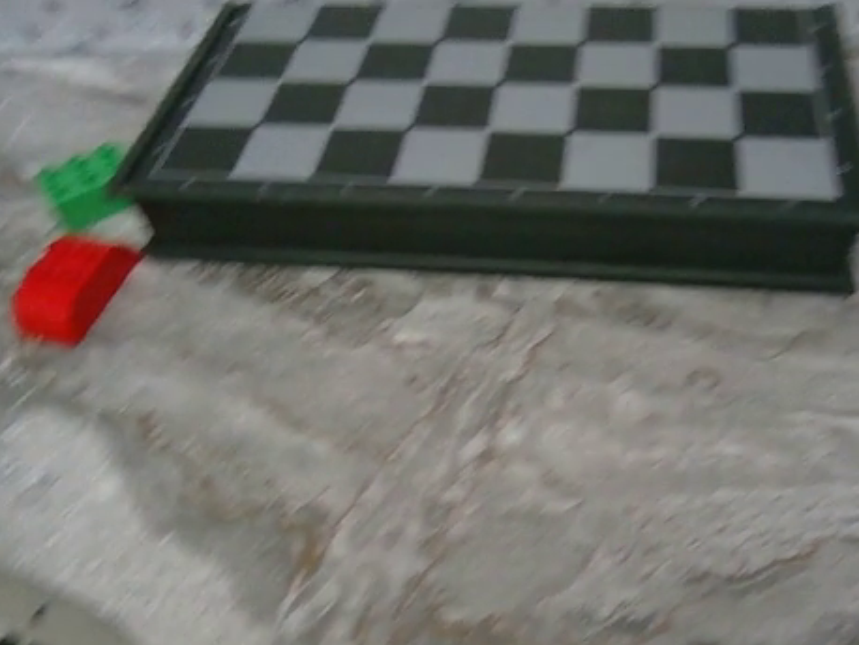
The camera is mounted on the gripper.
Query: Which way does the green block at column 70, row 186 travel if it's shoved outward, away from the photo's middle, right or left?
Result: left
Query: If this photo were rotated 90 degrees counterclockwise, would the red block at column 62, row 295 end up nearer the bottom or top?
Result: bottom
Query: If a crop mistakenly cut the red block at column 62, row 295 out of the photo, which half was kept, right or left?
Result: right
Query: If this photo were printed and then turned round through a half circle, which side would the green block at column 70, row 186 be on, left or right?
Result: right
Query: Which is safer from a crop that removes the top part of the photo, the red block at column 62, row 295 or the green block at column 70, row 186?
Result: the red block
